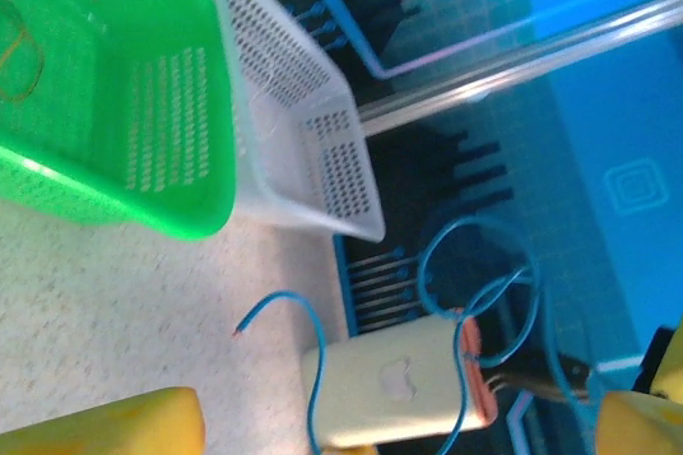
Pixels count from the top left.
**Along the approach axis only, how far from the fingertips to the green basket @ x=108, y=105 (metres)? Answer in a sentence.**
In the gripper's forward direction, the gap from the tips to the green basket @ x=108, y=105 measures 0.338 metres.

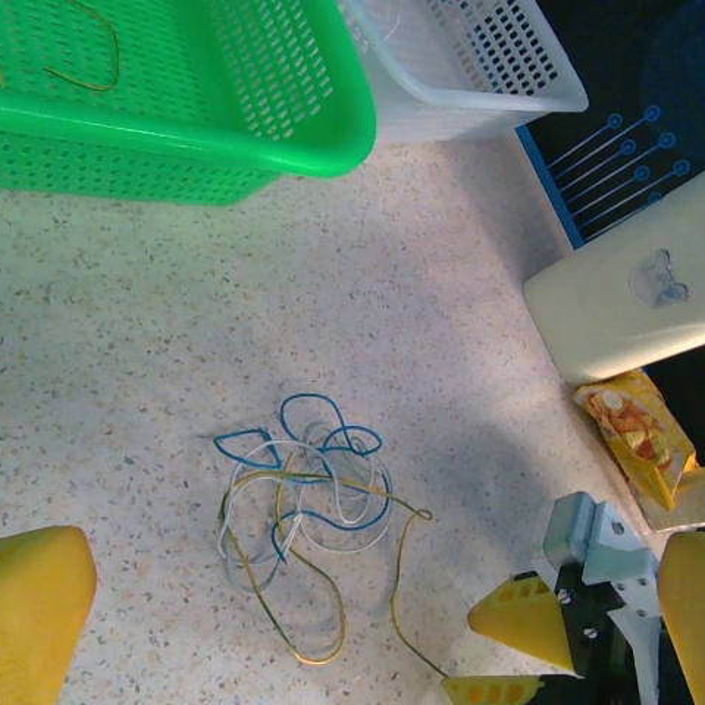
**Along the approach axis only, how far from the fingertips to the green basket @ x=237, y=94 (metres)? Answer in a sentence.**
In the gripper's forward direction, the gap from the tips to the green basket @ x=237, y=94 measures 0.350 metres.

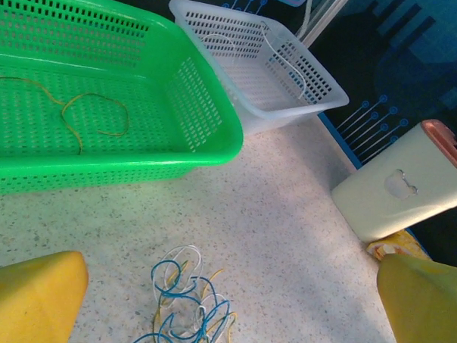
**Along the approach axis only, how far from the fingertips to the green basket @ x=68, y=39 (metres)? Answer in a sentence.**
In the gripper's forward direction, the gap from the tips to the green basket @ x=68, y=39 measures 0.350 metres.

